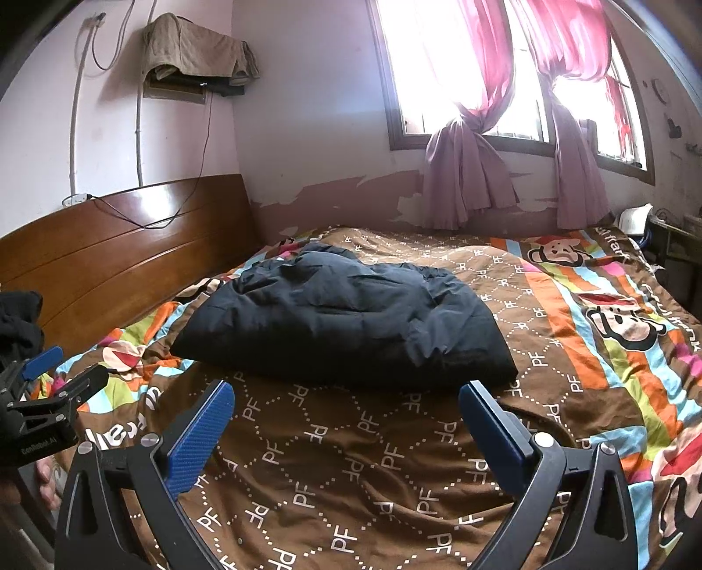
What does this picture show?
A dark puffy garment lies on a bed with colourful patterned bedding in a bright room, with the gripper's two jaws in the foreground.
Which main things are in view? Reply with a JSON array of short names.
["bed", "patterned bedding", "dark padded garment", "wooden headboard", "window", "pink curtains", "cable", "cloth hanging on the wall", "gripper jaws"]
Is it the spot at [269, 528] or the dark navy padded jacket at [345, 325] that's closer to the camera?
spot at [269, 528]
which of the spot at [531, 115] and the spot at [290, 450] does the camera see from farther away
spot at [531, 115]
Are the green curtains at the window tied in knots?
They're knotted, but pink, not green.
